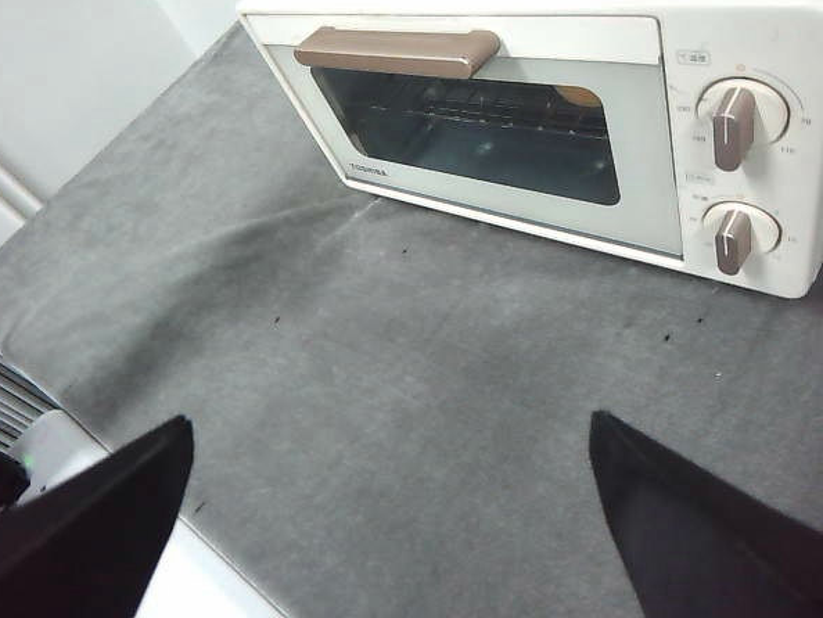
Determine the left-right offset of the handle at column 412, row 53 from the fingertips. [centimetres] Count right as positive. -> +1.1
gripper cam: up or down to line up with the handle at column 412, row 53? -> up
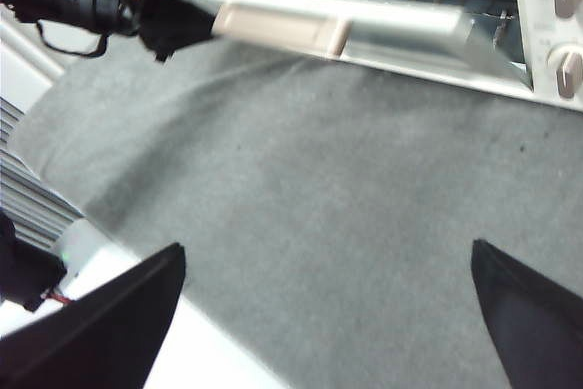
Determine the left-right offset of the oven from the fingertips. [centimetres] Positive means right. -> +14.3
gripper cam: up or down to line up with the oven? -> up
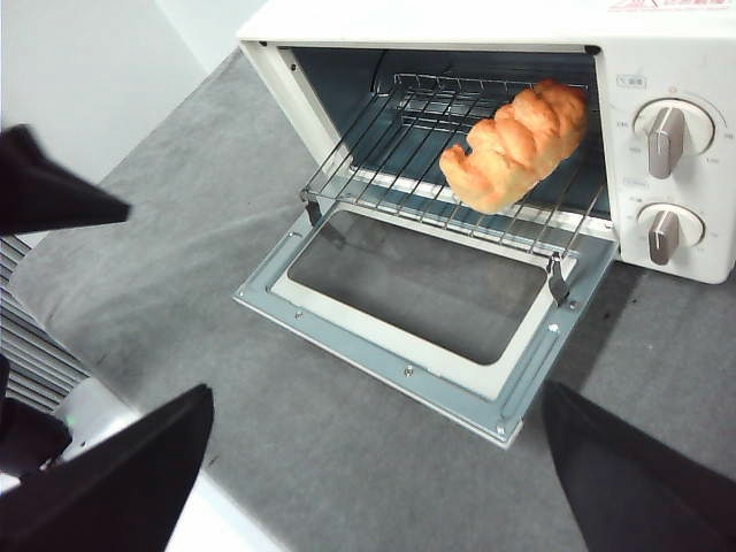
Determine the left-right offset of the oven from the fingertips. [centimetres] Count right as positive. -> +6.6
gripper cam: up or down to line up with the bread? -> up
